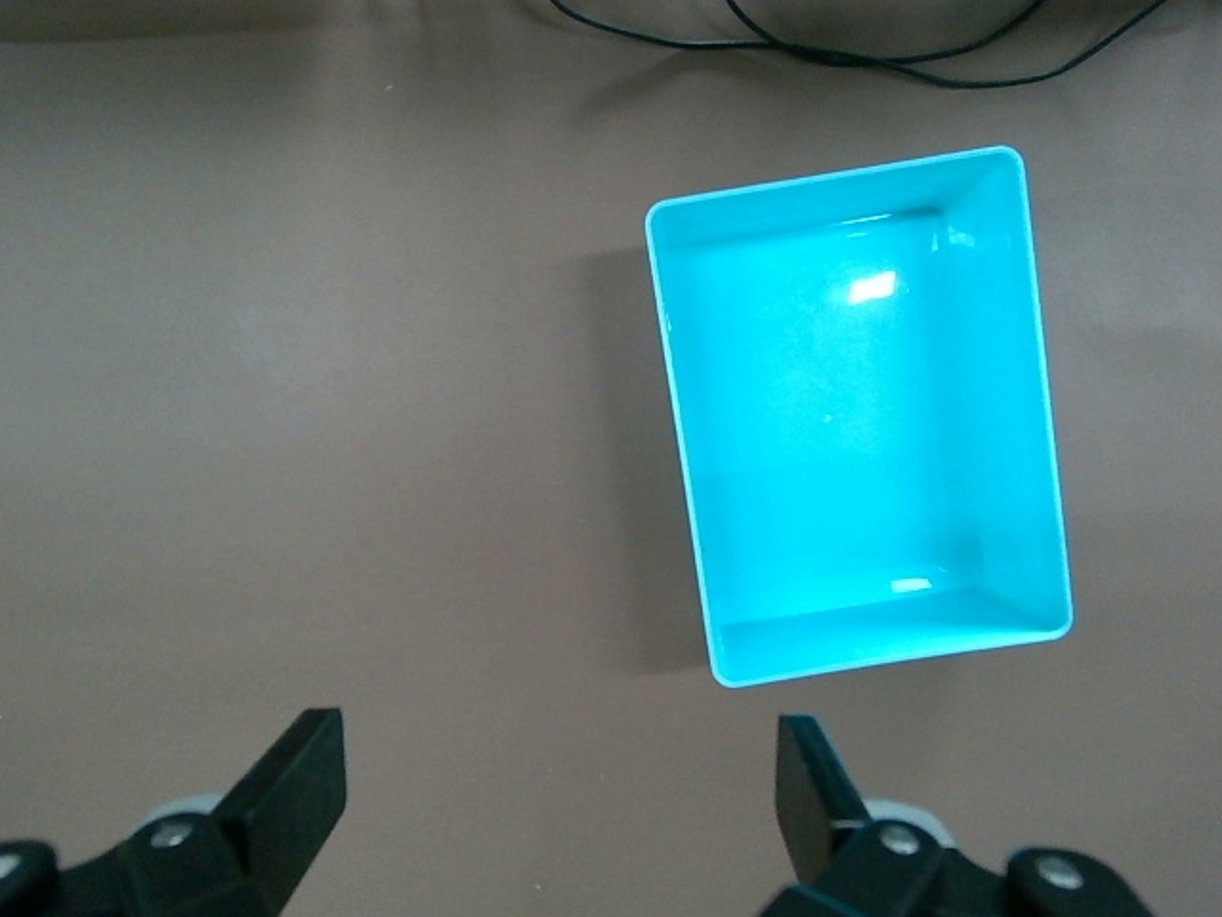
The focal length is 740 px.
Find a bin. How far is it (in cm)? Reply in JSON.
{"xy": [1041, 440], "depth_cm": 47.5}
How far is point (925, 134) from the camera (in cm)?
56.1
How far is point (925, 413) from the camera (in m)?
0.574
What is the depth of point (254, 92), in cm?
56.8
